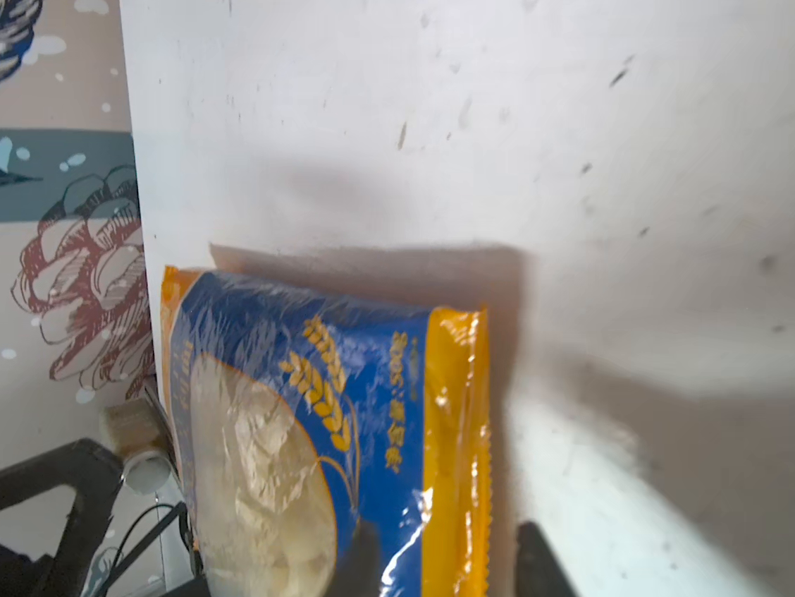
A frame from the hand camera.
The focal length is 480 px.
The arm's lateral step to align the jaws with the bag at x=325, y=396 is 3.8 centimetres left.
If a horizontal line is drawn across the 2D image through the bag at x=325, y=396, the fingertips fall below it.
